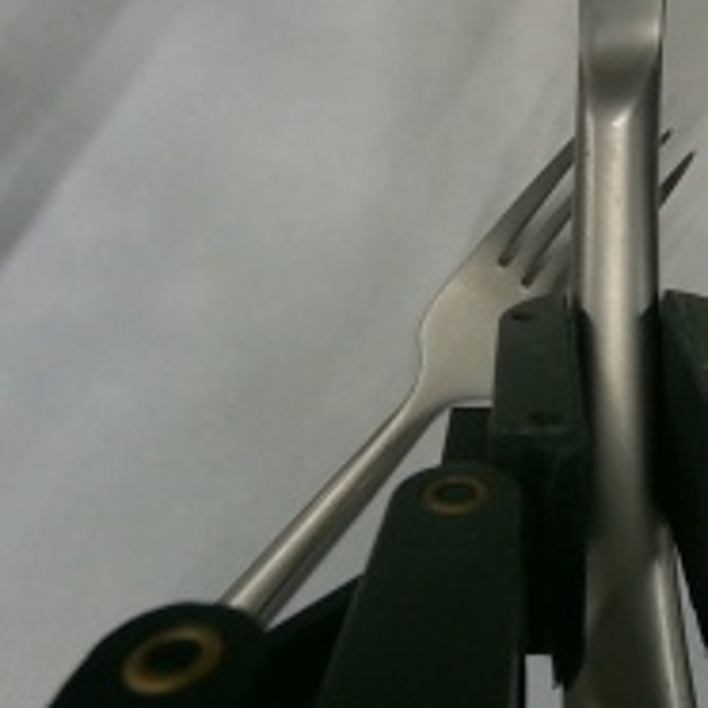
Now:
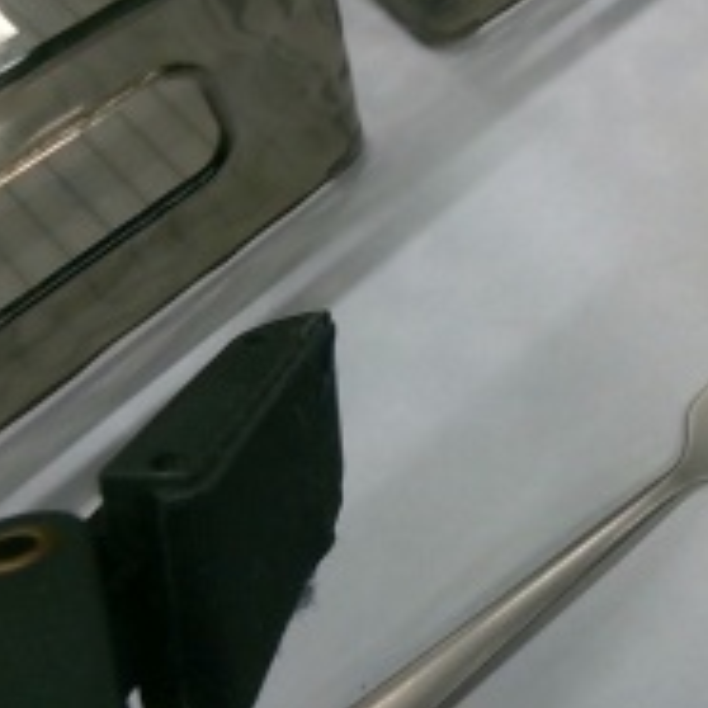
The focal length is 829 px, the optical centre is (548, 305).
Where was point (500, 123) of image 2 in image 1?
out of view
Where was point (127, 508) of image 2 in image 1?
on the gripper
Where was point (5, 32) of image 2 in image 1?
out of view
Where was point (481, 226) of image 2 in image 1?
[144, 142]
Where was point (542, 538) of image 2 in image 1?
[279, 499]
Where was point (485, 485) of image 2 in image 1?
[208, 454]
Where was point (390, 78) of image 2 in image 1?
out of view
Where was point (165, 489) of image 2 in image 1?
on the gripper
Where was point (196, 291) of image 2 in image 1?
out of view
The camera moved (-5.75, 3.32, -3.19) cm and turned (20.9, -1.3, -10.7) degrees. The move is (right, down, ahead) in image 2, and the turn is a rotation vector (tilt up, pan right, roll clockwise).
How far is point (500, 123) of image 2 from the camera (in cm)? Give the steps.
Match in image 1: out of view, so can't triangulate
Depth ≈ 21.1 cm
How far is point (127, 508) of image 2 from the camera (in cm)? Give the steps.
Match in image 1: it moves with the camera, so can't triangulate
Depth ≈ 6.6 cm
